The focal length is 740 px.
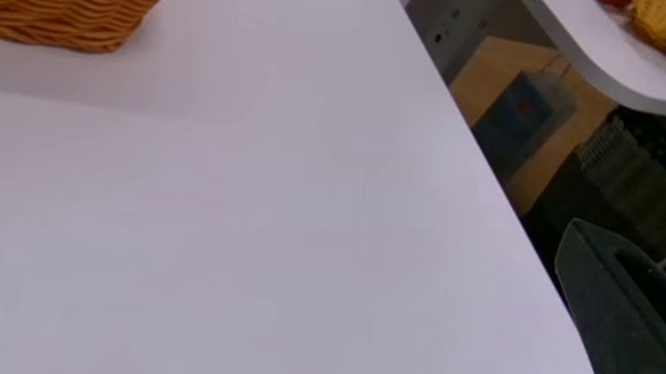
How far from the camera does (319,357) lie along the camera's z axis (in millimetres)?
304

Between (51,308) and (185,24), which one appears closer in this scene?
(51,308)

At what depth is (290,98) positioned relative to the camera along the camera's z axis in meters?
0.425

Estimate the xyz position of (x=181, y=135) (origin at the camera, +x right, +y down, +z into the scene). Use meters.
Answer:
(-0.075, -0.025, 0.361)

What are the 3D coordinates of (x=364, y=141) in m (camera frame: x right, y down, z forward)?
(0.016, -0.024, 0.428)

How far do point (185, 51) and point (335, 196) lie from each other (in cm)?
11.8

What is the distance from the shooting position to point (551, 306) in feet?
1.316

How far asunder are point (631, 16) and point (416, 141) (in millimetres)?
416

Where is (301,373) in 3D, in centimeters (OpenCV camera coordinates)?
(-1.3, 7.5, 29.3)

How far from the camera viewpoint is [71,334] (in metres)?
0.256

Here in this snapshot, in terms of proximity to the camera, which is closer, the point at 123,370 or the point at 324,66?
the point at 123,370

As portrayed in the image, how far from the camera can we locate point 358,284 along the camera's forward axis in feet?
1.134

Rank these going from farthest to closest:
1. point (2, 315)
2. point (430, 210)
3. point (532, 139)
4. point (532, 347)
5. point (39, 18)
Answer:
point (532, 139) > point (430, 210) > point (532, 347) > point (39, 18) > point (2, 315)

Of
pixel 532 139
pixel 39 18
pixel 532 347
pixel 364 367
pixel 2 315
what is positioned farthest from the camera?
pixel 532 139

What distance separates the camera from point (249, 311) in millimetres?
303

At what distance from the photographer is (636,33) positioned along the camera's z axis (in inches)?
29.63

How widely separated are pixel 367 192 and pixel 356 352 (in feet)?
0.349

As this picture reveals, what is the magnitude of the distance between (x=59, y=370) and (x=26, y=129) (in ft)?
0.402

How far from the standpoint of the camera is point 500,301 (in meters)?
0.383

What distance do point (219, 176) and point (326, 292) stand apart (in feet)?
0.250

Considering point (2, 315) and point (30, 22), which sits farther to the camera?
point (30, 22)

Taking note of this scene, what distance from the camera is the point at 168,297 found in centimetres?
28.9
